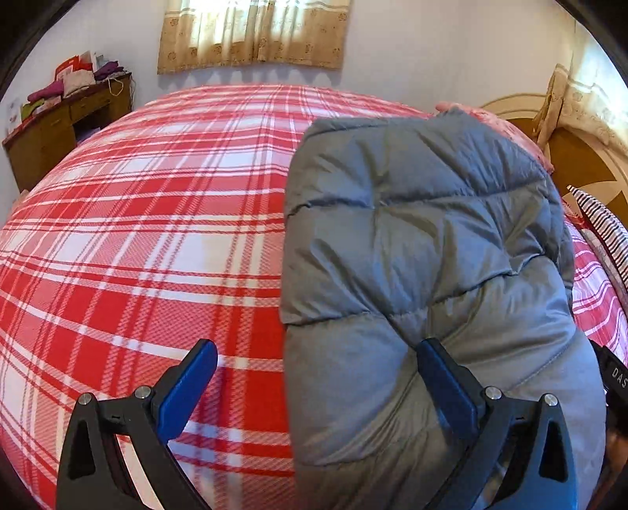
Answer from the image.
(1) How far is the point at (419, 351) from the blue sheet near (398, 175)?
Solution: Not visible.
(2) At what distance from the camera does the grey quilted puffer jacket near (424, 251) appear?
Solution: Roughly 10.2 cm.
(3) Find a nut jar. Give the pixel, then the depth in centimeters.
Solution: Not found.
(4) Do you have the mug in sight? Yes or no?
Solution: No.
